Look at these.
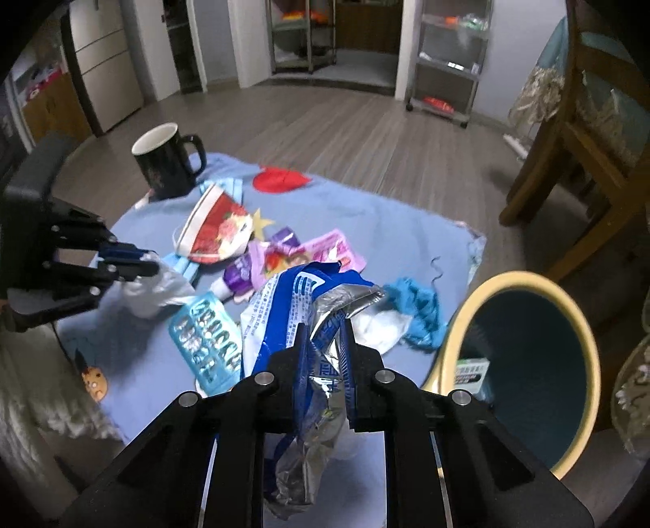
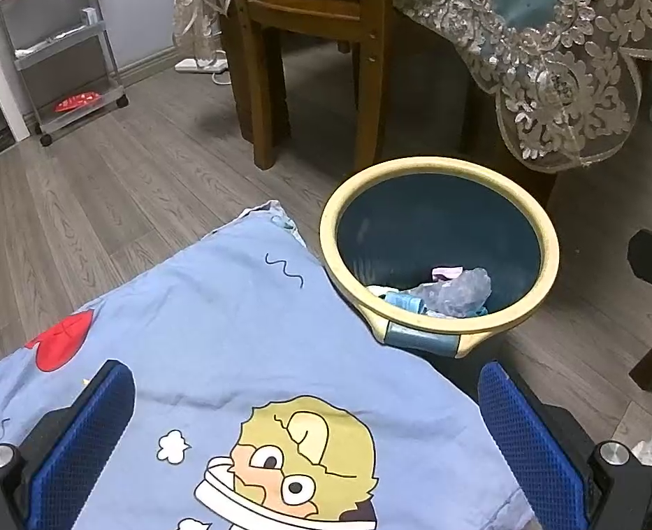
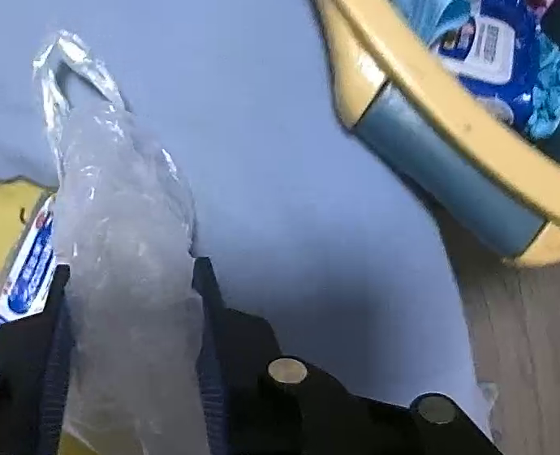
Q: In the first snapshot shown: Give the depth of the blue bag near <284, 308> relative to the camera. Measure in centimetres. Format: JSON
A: {"value_cm": 14.3}
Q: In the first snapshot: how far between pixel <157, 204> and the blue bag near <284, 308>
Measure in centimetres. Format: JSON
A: {"value_cm": 34.7}
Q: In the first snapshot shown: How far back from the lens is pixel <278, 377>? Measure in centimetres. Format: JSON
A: {"value_cm": 7.9}
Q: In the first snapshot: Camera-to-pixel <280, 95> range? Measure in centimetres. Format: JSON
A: {"value_cm": 125.3}
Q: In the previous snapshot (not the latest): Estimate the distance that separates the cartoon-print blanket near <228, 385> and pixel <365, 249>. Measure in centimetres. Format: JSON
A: {"value_cm": 28.5}
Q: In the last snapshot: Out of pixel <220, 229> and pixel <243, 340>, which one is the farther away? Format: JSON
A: {"value": "pixel <220, 229>"}
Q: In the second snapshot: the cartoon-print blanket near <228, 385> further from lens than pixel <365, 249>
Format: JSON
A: {"value": false}
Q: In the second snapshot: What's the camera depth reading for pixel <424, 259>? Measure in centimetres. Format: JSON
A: {"value_cm": 63.7}
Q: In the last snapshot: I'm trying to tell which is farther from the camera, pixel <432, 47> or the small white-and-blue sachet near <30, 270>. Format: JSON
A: {"value": "pixel <432, 47>"}
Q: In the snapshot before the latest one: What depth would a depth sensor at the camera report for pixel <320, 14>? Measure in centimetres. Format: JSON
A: {"value_cm": 60.4}
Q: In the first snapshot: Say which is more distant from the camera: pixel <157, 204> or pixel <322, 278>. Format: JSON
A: {"value": "pixel <157, 204>"}
